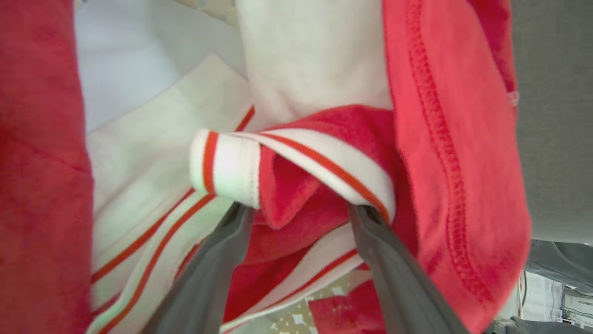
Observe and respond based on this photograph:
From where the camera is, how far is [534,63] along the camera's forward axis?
16.5 centimetres

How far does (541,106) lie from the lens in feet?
0.57

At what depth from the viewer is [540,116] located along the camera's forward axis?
0.18m

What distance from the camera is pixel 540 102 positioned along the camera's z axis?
0.570ft

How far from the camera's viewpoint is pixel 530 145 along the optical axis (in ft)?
0.63
